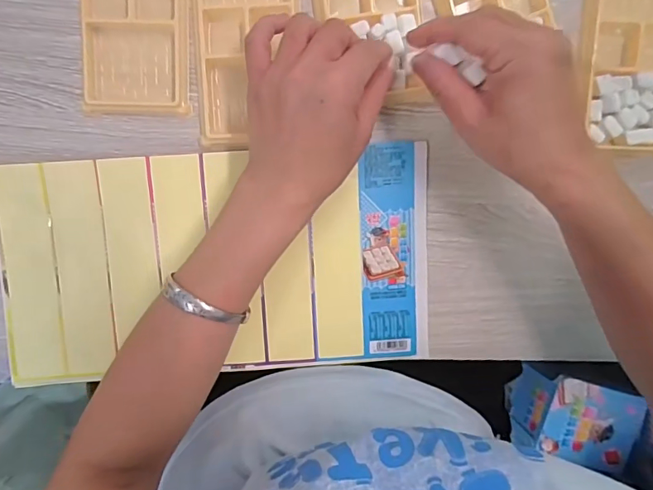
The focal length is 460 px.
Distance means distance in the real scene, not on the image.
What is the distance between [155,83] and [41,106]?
8.8 centimetres

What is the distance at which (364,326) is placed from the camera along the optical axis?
1.237 feet

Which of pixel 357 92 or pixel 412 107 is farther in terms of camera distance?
pixel 412 107

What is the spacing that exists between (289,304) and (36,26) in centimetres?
28.2

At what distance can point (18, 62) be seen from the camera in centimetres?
31.9

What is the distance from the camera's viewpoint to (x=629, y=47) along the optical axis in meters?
0.368

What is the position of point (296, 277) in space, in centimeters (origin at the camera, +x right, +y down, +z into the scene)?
(-2.5, 2.6, 36.3)

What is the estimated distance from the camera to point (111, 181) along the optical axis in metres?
0.335

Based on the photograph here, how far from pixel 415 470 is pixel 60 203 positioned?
1.003 feet

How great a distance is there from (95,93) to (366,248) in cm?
23.7

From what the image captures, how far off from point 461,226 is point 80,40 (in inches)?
12.72

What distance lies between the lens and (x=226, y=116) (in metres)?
0.340

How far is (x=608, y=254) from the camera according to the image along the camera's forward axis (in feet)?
1.000

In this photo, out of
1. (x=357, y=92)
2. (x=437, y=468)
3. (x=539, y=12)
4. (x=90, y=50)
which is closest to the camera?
(x=437, y=468)

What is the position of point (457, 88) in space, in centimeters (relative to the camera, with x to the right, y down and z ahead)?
(7.9, -9.6, 29.1)

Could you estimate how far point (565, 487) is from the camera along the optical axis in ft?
0.760

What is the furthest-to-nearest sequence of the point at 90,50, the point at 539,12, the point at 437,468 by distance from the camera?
the point at 539,12 → the point at 90,50 → the point at 437,468

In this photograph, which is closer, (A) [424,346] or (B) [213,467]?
(B) [213,467]

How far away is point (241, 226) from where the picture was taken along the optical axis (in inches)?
11.28

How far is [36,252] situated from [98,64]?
152 mm

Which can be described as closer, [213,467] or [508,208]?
[213,467]

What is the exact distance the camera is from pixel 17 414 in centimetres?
93.2

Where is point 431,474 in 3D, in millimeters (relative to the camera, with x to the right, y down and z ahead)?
(54, 120, 250)
